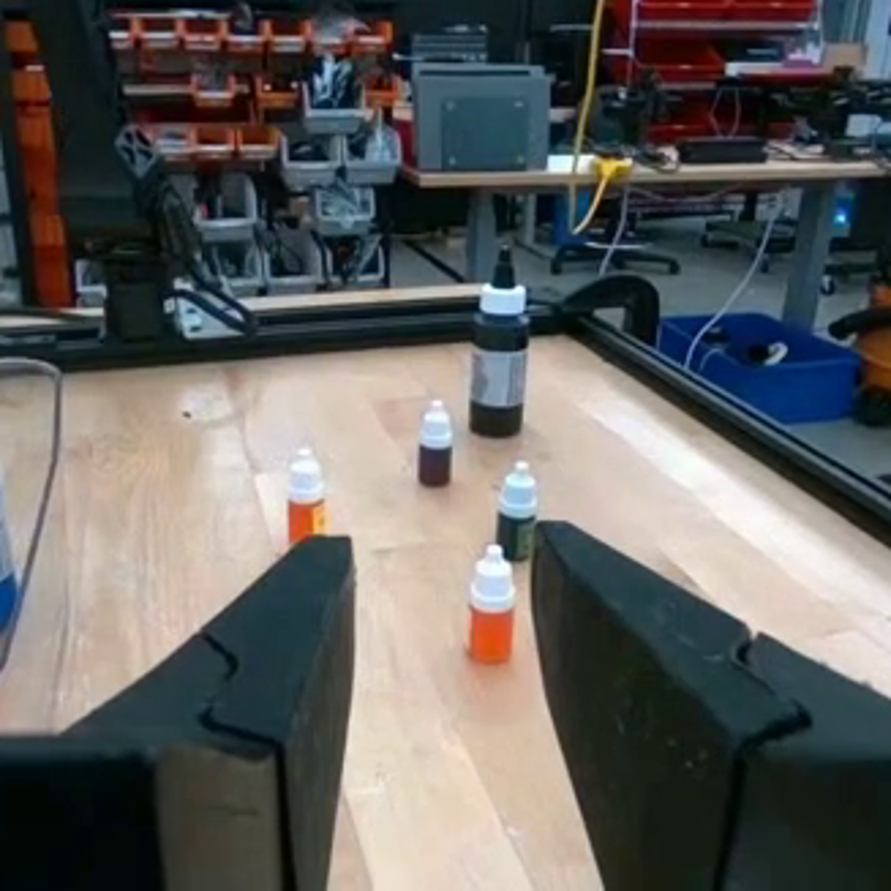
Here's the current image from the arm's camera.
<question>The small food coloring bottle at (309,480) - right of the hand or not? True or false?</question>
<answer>False</answer>
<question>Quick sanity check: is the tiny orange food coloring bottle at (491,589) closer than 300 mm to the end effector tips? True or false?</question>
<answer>True</answer>
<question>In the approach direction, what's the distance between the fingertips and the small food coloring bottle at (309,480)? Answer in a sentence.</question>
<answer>That'd be 301 mm.</answer>
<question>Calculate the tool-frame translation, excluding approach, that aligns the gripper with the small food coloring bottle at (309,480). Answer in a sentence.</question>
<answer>Go 35 mm left and 133 mm down.</answer>
